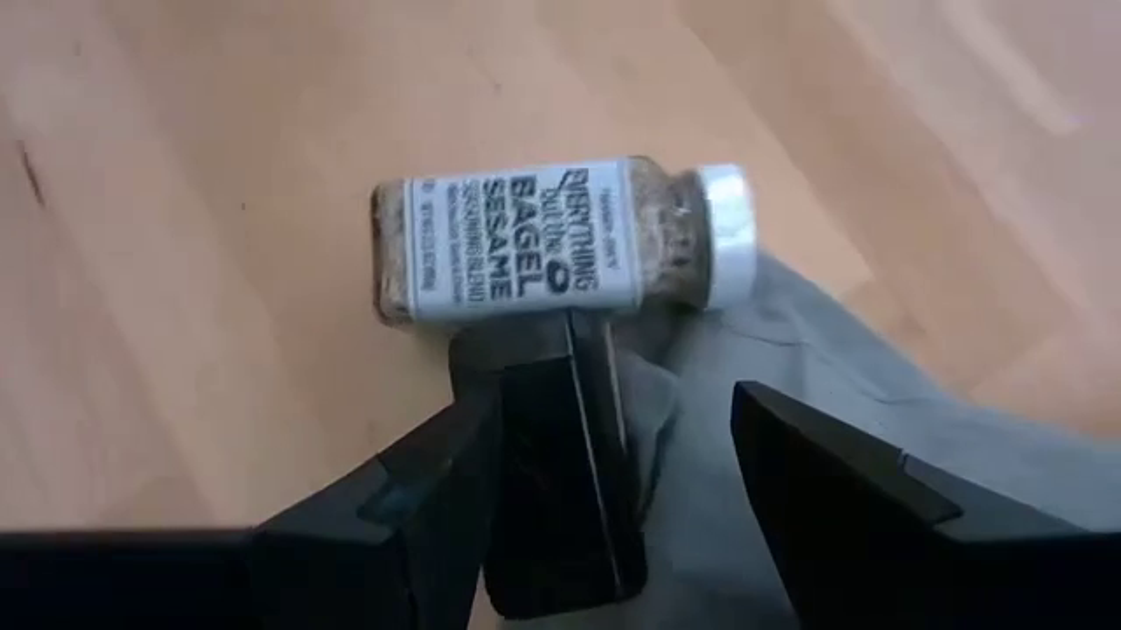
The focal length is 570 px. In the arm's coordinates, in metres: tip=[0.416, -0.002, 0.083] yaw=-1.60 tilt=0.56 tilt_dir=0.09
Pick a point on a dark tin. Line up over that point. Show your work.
Dark tin: pixel (557, 459)
Where the gripper would land: (611, 412)
Error right in the picture ≈ -0.011 m
Error up in the picture ≈ -0.009 m
Picture right, in the arm's axes = (cos(yaw), sin(yaw)) = (cos(-1.60), sin(-1.60)) = (-0.029, -1.000)
Picture up, in the arm's axes = (-sin(yaw), cos(yaw)) = (1.000, -0.029)
Move = error right × picture right + error up × picture up = -0.011 × (-0.029, -1.000) + (-0.009) × (1.000, -0.029) = (-0.009, 0.011) m
Target = tip + move = (0.416, -0.002) + (-0.009, 0.011) = (0.407, 0.009) m
Distance to move = √((-0.009)² + 0.011²) = 0.014 m
Lined up before the move (within 0.02 m)? 0.014 < 0.02, so yes
